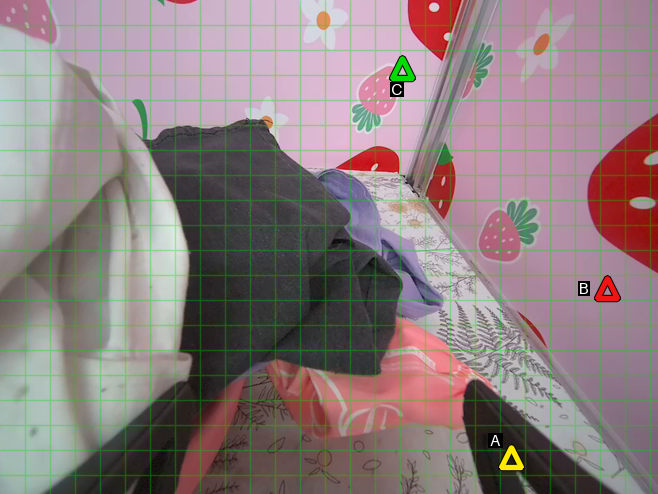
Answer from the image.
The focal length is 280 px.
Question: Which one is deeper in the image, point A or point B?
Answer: Point B.

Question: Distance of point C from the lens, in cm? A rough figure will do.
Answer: About 41 centimeters.

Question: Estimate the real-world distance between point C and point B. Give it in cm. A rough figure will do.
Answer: About 36 centimeters.

